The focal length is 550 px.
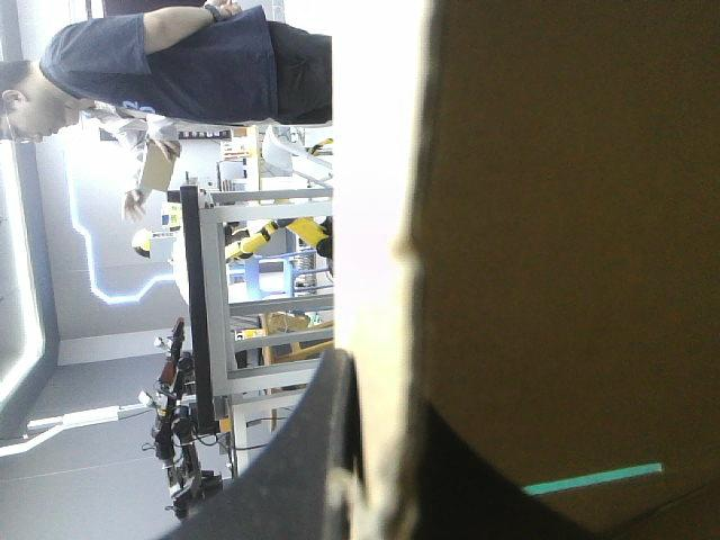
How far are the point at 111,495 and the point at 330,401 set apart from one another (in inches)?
150.26

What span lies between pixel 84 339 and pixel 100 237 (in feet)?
3.242

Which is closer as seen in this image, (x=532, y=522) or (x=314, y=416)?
(x=532, y=522)

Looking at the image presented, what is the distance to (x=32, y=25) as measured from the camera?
432.2 cm

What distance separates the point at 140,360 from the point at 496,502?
5.374 m

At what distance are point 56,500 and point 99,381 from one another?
1503 millimetres

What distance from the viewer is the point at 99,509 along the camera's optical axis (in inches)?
127.20

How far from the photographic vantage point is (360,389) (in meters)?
0.103

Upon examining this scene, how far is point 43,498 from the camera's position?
129.73 inches

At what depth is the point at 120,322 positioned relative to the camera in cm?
517.9

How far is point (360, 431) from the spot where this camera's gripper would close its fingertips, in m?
0.015

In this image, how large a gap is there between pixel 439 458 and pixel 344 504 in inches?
0.58

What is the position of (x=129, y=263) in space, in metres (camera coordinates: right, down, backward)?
(-2.042, 0.195, -5.065)

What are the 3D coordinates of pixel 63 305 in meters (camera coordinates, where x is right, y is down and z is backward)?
(-2.608, 0.565, -5.016)

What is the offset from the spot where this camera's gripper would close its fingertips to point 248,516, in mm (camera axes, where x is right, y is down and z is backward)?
(-14, -1, 57)

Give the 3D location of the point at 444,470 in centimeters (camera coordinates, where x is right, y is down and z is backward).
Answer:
(1.2, 3.0, -7.2)

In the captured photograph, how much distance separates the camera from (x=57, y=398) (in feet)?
14.820

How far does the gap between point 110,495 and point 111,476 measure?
153mm

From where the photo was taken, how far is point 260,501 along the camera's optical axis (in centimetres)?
6.6

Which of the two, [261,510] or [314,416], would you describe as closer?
[261,510]

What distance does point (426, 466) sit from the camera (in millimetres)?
74

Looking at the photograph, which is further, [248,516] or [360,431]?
[360,431]

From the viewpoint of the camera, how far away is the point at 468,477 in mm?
70
